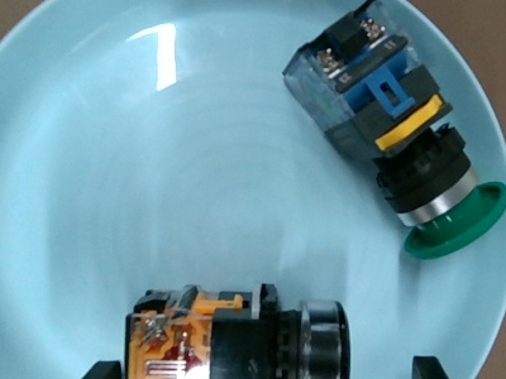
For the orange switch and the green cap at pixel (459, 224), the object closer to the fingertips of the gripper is the orange switch.
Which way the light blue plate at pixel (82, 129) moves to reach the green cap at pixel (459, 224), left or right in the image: right.
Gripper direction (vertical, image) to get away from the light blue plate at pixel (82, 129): down.
